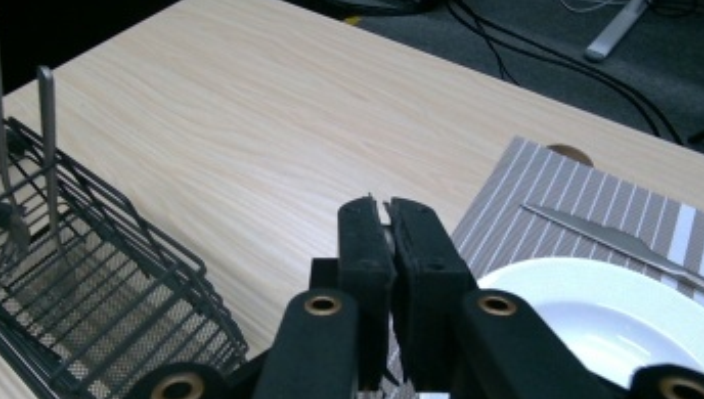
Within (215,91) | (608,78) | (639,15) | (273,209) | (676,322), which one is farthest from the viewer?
(639,15)

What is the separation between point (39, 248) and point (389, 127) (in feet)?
1.081

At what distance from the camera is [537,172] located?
0.411m

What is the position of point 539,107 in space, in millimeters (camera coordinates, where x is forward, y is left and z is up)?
(472, -197, 97)

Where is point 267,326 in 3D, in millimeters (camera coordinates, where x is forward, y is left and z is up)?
(321, 62, -92)

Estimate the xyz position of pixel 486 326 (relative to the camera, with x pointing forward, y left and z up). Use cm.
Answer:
(6.6, -2.0, -1.9)

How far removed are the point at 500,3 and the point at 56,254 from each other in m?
1.874

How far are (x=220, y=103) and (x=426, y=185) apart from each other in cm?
24.1

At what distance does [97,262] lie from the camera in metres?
0.354

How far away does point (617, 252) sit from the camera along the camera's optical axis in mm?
355

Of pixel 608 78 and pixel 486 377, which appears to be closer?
pixel 486 377

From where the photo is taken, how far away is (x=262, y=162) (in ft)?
1.390

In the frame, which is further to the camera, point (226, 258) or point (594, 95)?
point (594, 95)

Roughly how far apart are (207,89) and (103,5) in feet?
2.745

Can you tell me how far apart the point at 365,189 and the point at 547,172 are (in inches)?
6.63

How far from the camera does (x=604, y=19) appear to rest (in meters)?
1.727

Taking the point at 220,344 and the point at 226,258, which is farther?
the point at 226,258

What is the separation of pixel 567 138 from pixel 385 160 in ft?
0.601

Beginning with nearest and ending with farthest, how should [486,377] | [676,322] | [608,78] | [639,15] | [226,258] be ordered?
[486,377]
[676,322]
[226,258]
[608,78]
[639,15]

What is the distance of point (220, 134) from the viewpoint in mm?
450

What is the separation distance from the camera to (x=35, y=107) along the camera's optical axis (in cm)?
47.9

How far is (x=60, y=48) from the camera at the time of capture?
1.048 metres

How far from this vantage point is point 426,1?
1749 millimetres
